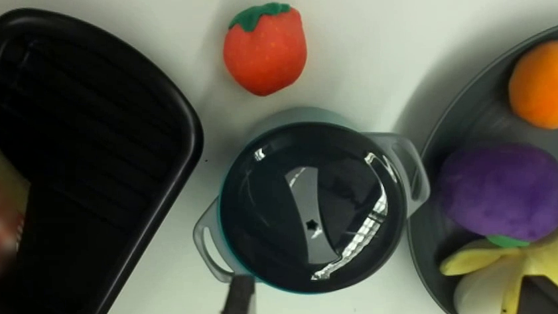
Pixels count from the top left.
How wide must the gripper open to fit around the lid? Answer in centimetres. 11.2
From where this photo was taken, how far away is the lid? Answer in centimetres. 29.1
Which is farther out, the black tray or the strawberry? black tray
